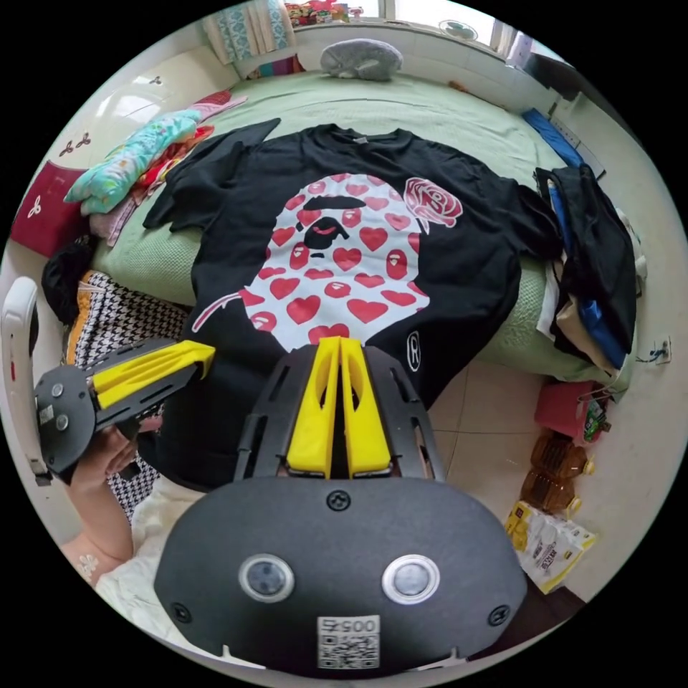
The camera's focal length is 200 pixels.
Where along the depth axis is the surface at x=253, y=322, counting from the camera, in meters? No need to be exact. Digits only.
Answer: 0.20
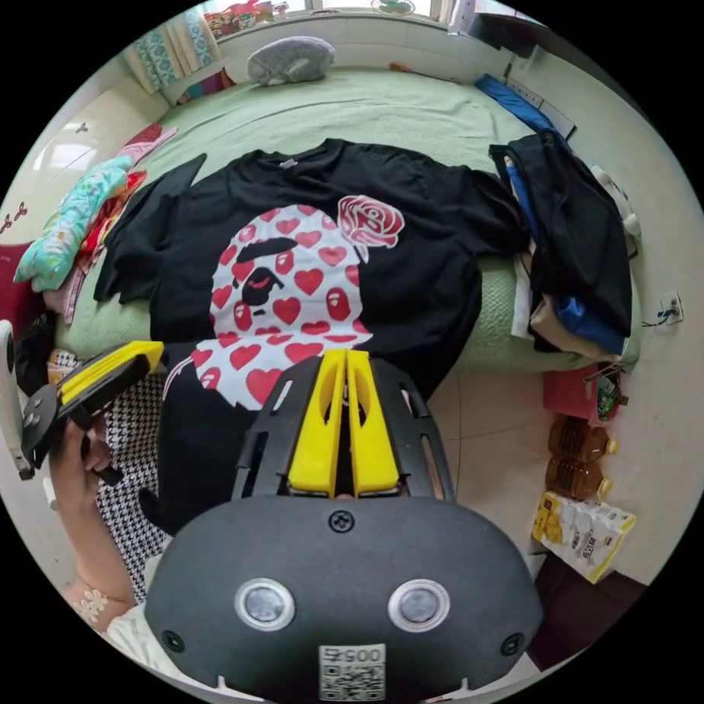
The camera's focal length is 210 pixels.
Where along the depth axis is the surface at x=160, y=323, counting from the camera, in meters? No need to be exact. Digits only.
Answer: 0.29
